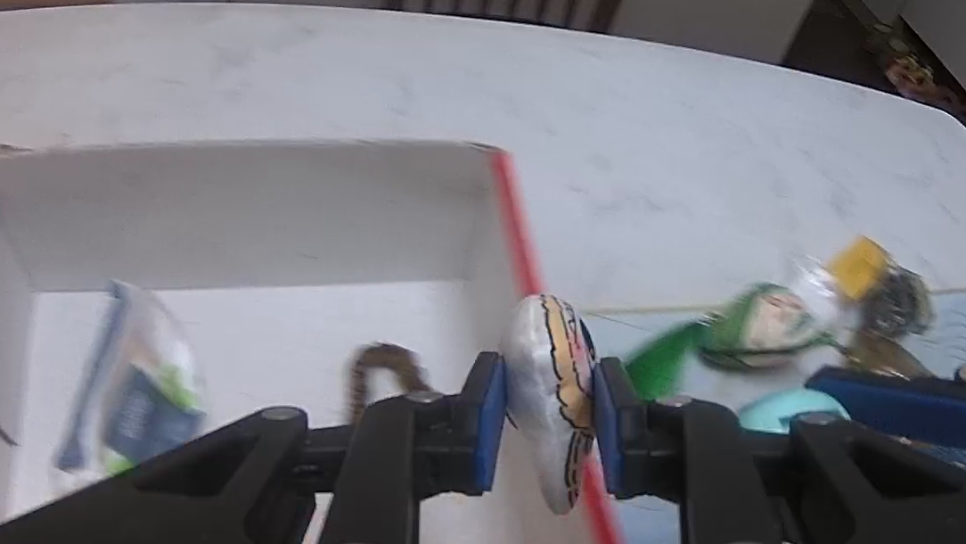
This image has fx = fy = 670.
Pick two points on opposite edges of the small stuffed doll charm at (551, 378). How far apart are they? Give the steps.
Actual span ≈ 5.1 cm
Edges: (544, 294), (564, 513)
Span in the image = √((564 − 544)² + (513 − 294)²) = 220 px
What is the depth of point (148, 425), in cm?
25.3
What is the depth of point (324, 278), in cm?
36.0
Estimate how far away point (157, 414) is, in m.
0.261
